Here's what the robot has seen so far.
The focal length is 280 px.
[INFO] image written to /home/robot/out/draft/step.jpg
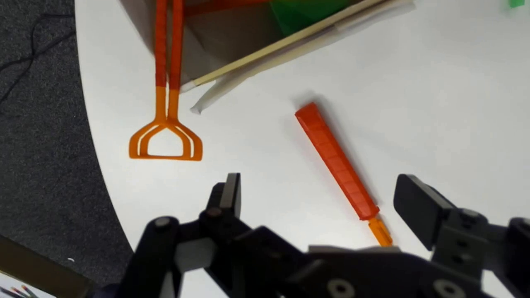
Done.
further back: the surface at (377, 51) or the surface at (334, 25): surface at (377, 51)
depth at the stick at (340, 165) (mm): 271
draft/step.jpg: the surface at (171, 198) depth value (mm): 323
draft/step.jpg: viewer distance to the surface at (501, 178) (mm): 269
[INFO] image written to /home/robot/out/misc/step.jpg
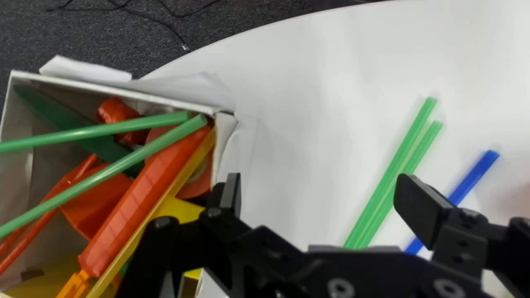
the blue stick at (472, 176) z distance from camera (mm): 224
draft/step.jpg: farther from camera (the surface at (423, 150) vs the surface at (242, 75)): surface at (423, 150)
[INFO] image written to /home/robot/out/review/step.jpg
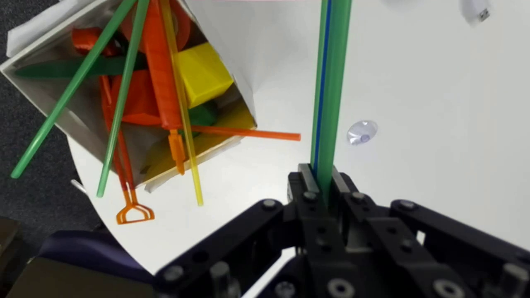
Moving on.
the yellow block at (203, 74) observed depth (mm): 295
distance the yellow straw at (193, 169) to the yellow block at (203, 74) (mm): 110
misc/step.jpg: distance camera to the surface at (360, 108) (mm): 246
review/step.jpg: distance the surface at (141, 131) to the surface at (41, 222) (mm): 1526
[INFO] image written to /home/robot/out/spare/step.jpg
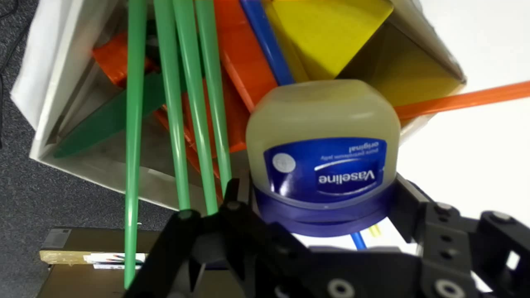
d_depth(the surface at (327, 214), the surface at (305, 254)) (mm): 46
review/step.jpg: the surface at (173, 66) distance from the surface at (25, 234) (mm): 1823
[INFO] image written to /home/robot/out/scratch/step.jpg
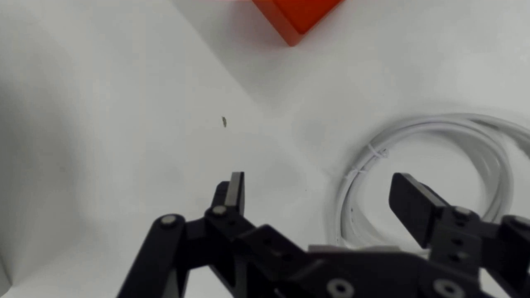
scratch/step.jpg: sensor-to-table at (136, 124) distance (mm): 201
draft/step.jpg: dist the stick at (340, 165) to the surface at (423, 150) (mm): 80
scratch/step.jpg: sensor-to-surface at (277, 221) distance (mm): 219
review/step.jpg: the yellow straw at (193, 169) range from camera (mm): 332
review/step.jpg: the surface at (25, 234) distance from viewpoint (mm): 1544
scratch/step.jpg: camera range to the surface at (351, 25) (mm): 187
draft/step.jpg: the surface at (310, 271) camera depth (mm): 76
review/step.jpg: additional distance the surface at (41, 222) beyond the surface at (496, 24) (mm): 1133
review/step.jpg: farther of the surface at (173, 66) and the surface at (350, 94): surface at (350, 94)
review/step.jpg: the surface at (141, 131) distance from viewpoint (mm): 412
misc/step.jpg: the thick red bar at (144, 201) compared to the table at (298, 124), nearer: thick red bar
